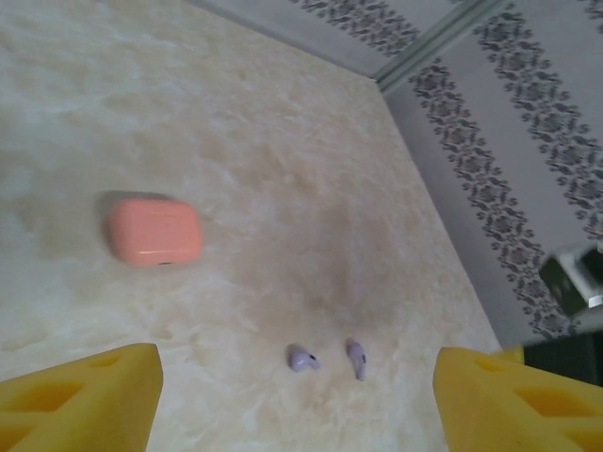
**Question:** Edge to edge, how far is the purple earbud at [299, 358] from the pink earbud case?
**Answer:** 11 centimeters

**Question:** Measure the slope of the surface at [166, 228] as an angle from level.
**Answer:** 3 deg

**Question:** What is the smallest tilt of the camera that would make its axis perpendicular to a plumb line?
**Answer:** 38 deg

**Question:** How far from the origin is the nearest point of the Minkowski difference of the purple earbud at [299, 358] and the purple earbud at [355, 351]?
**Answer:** 5 centimeters

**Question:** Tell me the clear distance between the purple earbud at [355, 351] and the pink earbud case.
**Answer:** 17 centimeters

